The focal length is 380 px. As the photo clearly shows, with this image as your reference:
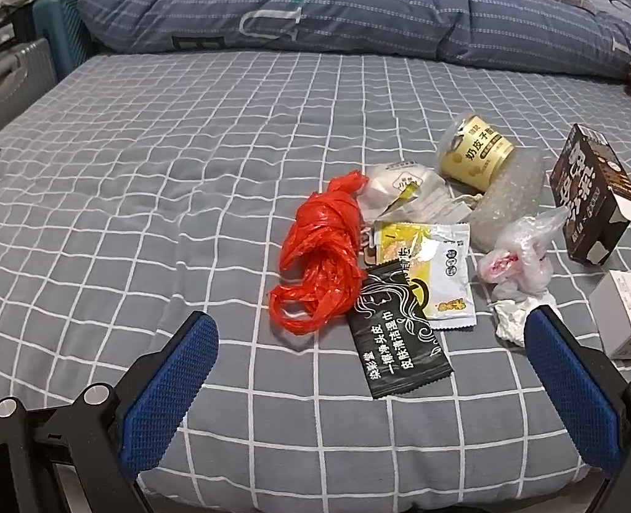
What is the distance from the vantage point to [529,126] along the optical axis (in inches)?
21.65

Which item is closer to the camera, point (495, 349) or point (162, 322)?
point (495, 349)

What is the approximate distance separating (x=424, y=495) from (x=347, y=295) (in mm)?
162

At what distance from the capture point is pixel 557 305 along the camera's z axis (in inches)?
11.21

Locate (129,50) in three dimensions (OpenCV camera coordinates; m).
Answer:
(-0.556, -0.556, 0.870)

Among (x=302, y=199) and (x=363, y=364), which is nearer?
(x=363, y=364)

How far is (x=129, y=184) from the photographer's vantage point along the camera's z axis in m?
0.432

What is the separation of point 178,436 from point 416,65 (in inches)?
32.85

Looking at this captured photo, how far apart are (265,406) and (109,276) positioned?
197 millimetres

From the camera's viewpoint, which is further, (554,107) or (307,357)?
(554,107)

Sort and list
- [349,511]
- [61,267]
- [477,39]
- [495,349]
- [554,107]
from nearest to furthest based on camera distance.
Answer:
[349,511], [495,349], [61,267], [554,107], [477,39]

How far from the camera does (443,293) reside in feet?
1.000

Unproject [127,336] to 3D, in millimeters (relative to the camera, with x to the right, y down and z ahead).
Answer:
(-158, 70, 286)

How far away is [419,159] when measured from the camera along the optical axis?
18.16 inches

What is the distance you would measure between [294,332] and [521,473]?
199 millimetres

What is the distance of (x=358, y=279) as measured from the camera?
0.919 ft

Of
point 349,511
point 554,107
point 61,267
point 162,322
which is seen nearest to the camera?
point 349,511

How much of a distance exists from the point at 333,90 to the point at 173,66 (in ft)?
1.418

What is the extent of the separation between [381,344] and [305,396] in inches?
2.72

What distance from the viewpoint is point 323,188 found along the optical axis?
0.417 m

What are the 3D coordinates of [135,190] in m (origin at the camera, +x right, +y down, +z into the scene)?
(-0.221, -0.073, 0.422)

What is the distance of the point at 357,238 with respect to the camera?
1.075 feet

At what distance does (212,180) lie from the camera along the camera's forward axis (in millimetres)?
430
